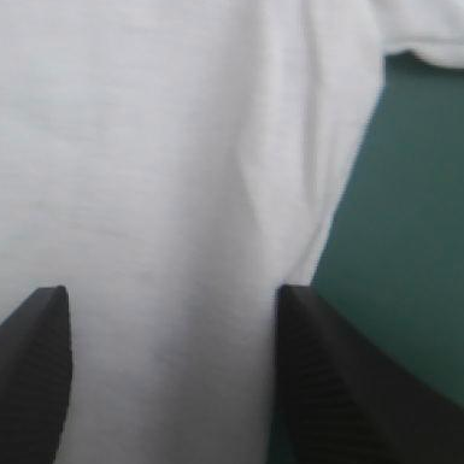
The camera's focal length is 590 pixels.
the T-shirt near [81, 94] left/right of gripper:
Left
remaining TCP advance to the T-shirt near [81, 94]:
1.1 in
